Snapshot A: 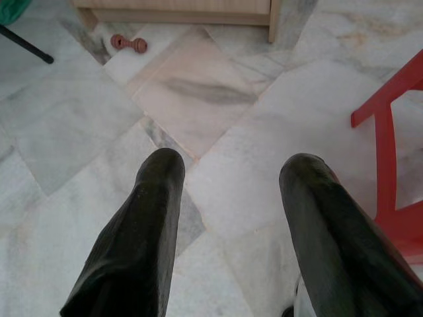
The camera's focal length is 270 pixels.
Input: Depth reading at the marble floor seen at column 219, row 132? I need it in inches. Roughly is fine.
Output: 26 inches
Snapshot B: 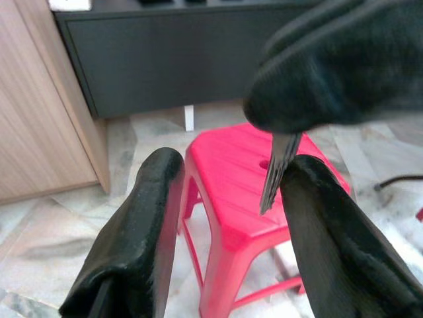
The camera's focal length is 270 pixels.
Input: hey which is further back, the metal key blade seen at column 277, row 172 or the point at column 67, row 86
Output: the point at column 67, row 86
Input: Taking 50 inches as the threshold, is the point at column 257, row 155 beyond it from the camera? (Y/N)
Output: N
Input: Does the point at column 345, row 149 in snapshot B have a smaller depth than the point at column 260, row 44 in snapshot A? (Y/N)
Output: N
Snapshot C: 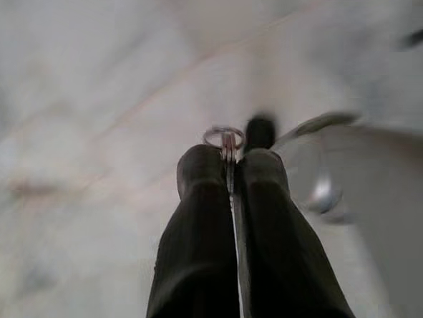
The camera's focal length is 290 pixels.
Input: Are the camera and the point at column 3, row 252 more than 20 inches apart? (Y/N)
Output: Y
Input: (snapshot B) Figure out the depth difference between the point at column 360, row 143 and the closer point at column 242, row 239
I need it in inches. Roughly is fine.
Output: 32 inches
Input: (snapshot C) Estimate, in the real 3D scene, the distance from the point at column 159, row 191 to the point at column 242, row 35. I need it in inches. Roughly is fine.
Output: 15 inches
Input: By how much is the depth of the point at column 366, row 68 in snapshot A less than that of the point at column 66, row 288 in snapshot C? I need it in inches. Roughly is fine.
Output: 6 inches
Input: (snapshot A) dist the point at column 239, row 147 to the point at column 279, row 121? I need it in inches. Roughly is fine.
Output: 5 inches
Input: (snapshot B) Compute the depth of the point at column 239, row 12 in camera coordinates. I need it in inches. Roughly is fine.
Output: 33 inches
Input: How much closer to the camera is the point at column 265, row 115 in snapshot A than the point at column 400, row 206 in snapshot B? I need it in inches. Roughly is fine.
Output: 14 inches
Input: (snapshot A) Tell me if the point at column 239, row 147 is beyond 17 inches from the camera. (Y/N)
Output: Y
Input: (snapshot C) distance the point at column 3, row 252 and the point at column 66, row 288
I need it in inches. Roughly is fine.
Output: 8 inches
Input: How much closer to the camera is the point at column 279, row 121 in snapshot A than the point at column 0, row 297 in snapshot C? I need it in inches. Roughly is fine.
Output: 7 inches
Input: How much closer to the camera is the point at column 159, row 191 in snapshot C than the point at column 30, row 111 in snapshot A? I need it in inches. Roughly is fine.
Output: 5 inches
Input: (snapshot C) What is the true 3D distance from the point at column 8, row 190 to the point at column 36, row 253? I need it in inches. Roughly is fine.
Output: 8 inches
